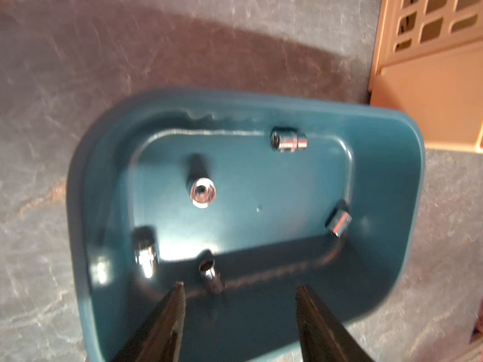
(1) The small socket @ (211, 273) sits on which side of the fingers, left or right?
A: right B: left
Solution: B
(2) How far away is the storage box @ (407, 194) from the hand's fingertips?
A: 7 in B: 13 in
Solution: A
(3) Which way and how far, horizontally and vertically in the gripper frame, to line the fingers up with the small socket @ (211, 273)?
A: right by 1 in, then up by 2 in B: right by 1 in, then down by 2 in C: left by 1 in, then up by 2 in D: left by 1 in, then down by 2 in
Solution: D
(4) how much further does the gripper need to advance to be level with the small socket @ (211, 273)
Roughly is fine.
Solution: 2 in
